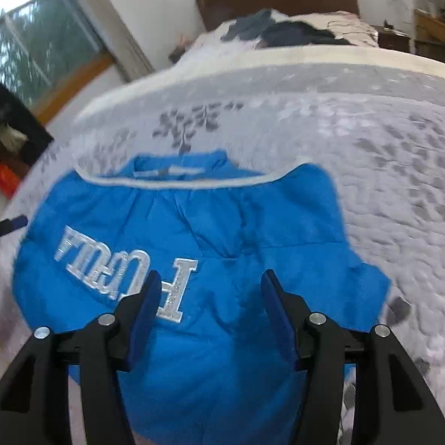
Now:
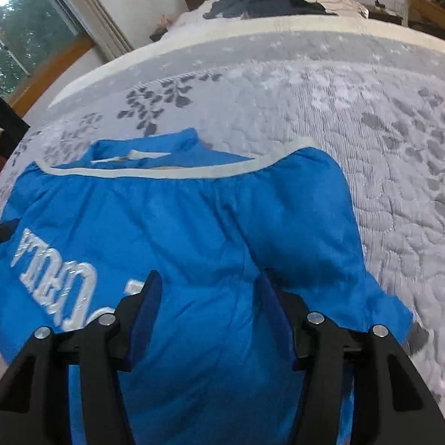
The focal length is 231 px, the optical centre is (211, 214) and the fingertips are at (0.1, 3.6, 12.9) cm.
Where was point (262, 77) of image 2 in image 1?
[278, 108]
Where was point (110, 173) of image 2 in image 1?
[156, 184]
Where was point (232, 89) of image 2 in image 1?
[253, 117]
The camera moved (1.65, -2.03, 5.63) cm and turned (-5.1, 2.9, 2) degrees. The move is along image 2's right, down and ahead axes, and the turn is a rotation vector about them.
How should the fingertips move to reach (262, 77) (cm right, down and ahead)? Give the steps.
Same point in image 1: (278, 108)
Lens distortion: too large to triangulate
Depth ≈ 26.5 cm
Right of the camera ≈ 6.8 cm
Down from the camera ≈ -18.3 cm
From the fingertips = (right, down, depth) - fingertips = (6.8, -18.3, 26.5) - (0.1, 3.6, 12.9) = (6.7, -21.9, 13.6) cm
Would the fingertips close on that exact spot? no
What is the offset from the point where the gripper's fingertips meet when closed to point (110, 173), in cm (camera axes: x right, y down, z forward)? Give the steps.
Same point in image 1: (156, 184)
Lens distortion: too large to triangulate
Depth ≈ 19.8 cm
Right of the camera ≈ -9.4 cm
Down from the camera ≈ -3.8 cm
From the fingertips = (right, down, depth) - fingertips = (-9.4, -3.8, 19.8) - (0.1, 3.6, 12.9) = (-9.5, -7.4, 6.9) cm
Would the fingertips close on that exact spot? no
